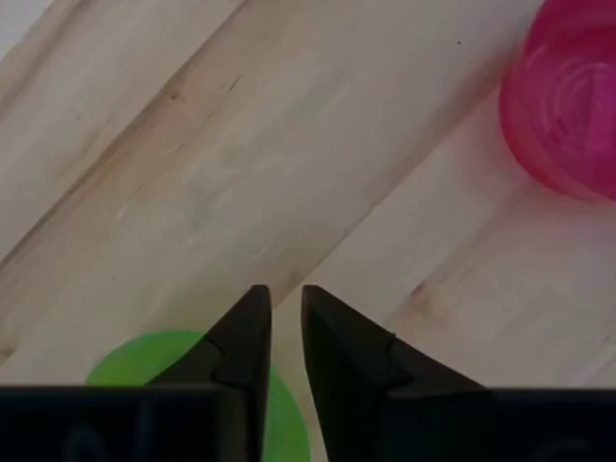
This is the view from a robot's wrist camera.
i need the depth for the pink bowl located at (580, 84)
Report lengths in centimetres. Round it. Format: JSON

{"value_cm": 22}

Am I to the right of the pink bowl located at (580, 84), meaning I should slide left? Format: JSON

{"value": false}

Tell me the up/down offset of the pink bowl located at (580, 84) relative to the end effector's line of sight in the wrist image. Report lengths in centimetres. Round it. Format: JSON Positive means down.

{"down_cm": -6}

